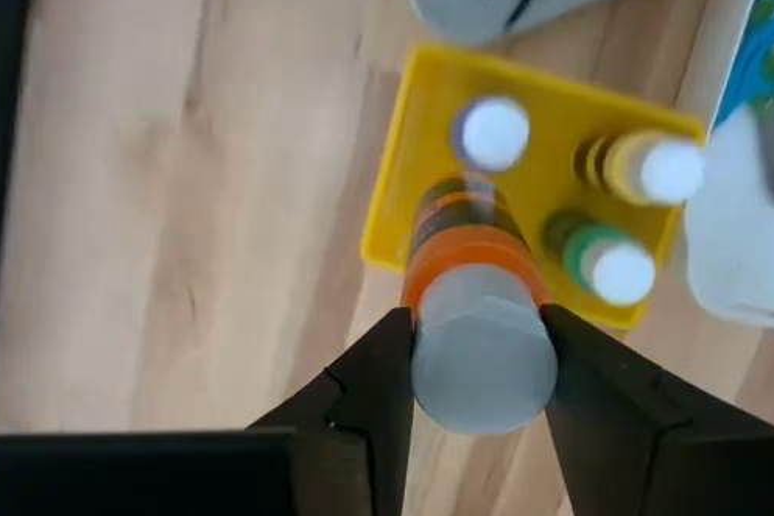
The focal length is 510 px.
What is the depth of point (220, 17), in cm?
29.2
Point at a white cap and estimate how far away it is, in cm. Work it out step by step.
Location: (485, 354)
Opposite edges: (484, 265), (484, 432)
Size in pixels = 432 − 265 = 167 px
True size ≈ 3.1 cm
Depth = focal length × true size ÷ size in pixels = 510 × 3.1 ÷ 167 = 9.5 cm
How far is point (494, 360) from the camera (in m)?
0.09
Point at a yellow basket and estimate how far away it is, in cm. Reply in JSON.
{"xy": [578, 113], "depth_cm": 27.2}
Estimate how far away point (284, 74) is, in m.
0.30
